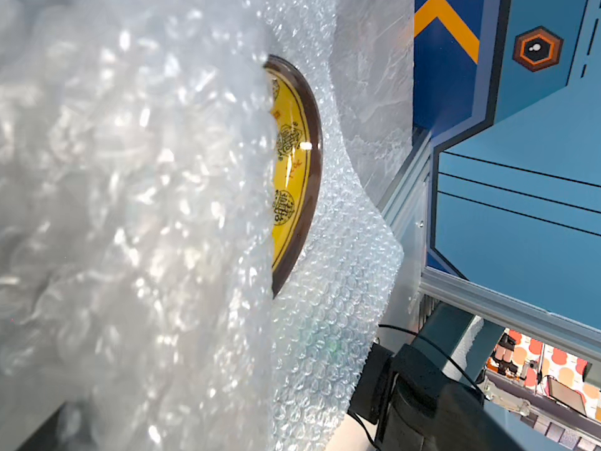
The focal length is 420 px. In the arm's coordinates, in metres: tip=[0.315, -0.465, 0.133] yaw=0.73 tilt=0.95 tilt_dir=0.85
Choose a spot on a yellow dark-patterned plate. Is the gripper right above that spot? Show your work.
Yellow dark-patterned plate: pixel (294, 108)
Where the gripper would land: (31, 254)
Offset right in the picture ~ 0.152 m
Offset up in the picture ~ 0.025 m
Picture right, in the arm's axes = (cos(yaw), sin(yaw)) = (cos(0.73), sin(0.73)) = (0.745, 0.667)
Picture up, in the arm's axes = (-sin(yaw), cos(yaw)) = (-0.667, 0.745)
Move = offset right * picture right + offset up * picture up = 0.152 * (0.745, 0.667) + 0.025 * (-0.667, 0.745) = (0.097, 0.120) m
New position = tip + move = (0.315, -0.465) + (0.097, 0.120) = (0.412, -0.345) m
Length of the move = sqrt(0.097**2 + 0.120**2) = 0.154 m
Lined up (within 0.02 m)? 0.154 >= 0.02, so no
